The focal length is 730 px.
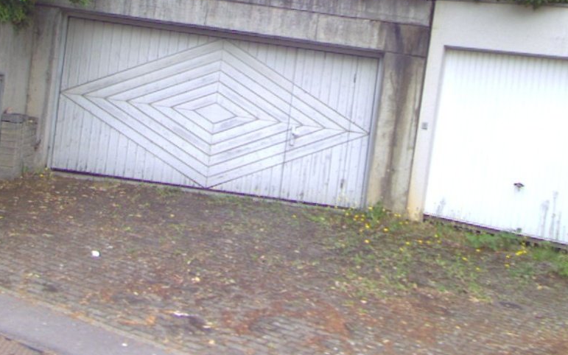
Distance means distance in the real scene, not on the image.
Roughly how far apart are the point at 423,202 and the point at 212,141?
3.01 m

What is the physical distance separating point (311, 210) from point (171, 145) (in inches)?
84.2

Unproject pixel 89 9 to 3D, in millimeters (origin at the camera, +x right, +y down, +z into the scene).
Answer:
(-2618, -2171, 9573)

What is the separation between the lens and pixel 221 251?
7086mm

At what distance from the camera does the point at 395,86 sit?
9.84m

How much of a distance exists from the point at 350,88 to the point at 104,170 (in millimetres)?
3599

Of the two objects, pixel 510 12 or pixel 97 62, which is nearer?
pixel 510 12

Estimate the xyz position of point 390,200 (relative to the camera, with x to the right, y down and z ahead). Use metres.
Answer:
(1.45, 0.30, 9.98)

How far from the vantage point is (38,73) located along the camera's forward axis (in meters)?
9.68

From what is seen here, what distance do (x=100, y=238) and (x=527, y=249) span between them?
5528mm

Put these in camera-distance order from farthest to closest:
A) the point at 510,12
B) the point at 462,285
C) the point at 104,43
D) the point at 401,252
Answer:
1. the point at 104,43
2. the point at 510,12
3. the point at 401,252
4. the point at 462,285

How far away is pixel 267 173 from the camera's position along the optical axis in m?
10.2

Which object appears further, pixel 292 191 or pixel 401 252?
pixel 292 191

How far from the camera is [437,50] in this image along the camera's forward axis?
973 centimetres

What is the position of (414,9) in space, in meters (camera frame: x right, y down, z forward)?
(1.75, -2.17, 9.72)

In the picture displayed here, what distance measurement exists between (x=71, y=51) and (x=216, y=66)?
2.03 metres

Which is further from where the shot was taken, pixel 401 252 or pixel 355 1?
pixel 355 1

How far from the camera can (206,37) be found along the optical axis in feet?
32.6

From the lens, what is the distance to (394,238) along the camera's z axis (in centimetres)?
877

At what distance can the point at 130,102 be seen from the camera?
1001 centimetres

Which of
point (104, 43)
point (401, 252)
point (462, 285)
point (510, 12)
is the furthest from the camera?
point (104, 43)

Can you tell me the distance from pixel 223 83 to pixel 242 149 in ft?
3.04

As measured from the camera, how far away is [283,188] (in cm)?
1016
